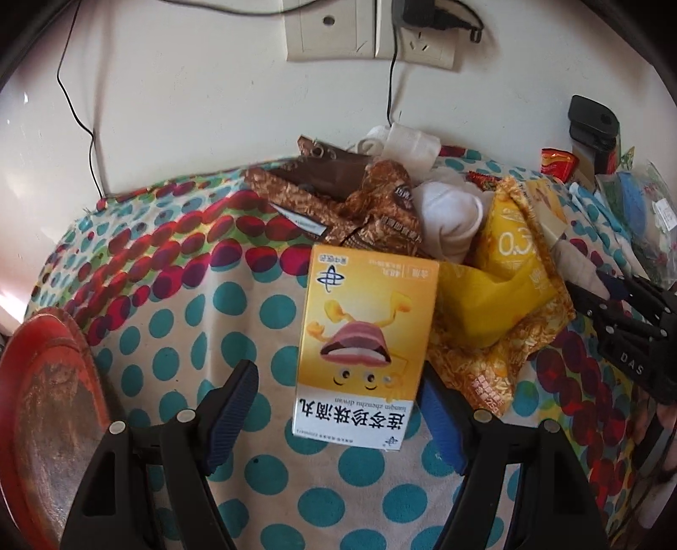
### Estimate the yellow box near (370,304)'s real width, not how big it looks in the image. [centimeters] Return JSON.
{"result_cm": 4.7}

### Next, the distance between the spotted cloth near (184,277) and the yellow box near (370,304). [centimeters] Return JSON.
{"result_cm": 16.0}

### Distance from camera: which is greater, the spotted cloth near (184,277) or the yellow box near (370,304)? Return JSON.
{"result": "spotted cloth"}

